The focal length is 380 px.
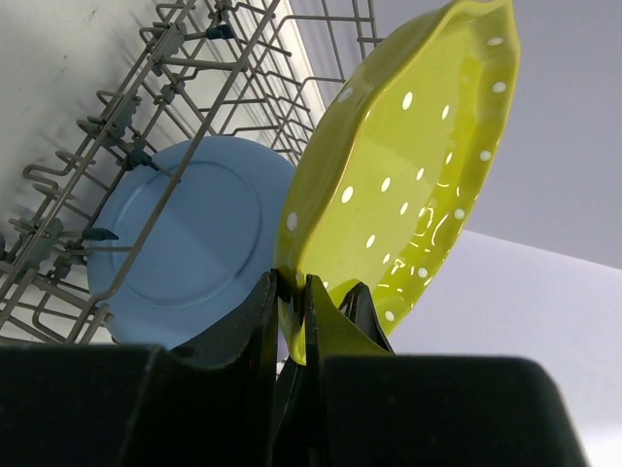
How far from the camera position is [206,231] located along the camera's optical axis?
0.283 m

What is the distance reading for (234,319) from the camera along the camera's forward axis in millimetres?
96

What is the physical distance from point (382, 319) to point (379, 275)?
3.1cm

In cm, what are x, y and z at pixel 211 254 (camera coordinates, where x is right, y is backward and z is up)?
(-7.1, -27.6, -1.3)

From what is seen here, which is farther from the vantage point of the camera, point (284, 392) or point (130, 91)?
point (130, 91)

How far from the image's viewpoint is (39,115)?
30.2cm

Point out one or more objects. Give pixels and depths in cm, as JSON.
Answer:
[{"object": "blue plate", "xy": [185, 253], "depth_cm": 27.9}]

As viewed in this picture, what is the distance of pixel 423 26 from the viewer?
12.9 cm

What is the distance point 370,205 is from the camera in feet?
0.610

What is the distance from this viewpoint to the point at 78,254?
31.1cm

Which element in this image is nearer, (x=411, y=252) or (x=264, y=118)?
(x=411, y=252)

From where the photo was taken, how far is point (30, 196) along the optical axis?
313 millimetres

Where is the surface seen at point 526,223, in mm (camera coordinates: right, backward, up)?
(495, -862, 29)

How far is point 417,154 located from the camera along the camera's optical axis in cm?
19.7

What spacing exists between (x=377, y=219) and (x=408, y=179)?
0.028 meters

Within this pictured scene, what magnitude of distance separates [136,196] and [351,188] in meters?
0.214

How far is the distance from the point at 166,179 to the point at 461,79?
22.6 centimetres

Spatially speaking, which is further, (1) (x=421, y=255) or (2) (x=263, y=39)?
(2) (x=263, y=39)
